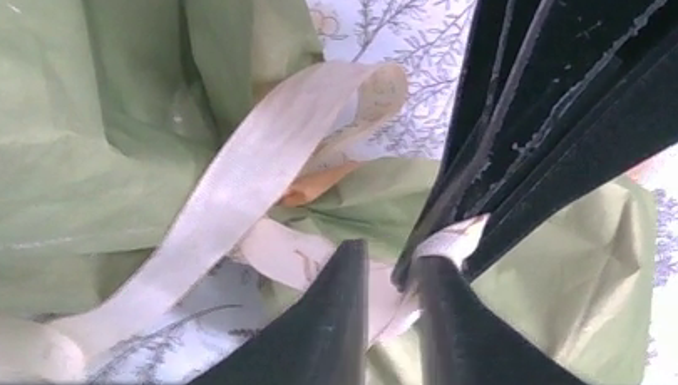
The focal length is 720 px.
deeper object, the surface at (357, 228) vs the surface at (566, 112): The surface at (357, 228).
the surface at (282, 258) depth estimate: 230 mm.
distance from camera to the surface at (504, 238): 144 mm.
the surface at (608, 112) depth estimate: 123 mm.
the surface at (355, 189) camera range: 246 mm.
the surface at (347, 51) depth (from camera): 313 mm.
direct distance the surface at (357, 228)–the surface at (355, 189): 23 mm.
